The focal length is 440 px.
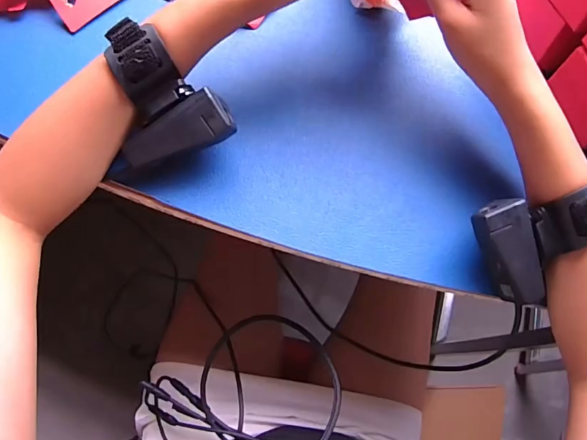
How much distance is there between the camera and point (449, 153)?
1.017 ft

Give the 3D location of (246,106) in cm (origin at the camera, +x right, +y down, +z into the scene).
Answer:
(-3.5, -8.2, 31.3)

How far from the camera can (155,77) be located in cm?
24.2

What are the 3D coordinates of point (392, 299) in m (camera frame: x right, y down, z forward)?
(0.121, 0.102, 0.532)

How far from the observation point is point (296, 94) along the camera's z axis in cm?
31.8

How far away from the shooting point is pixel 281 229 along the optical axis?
28.8 cm

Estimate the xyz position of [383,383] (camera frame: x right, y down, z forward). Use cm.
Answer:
(10.7, 20.9, 51.7)

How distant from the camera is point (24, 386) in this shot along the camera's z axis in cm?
21.0

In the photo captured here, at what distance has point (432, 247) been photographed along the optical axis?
29.1cm

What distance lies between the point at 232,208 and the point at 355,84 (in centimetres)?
13.7

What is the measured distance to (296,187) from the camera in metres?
0.30

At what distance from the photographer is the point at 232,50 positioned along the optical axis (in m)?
0.33

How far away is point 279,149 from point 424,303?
0.37 metres

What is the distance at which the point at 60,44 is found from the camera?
1.042 ft
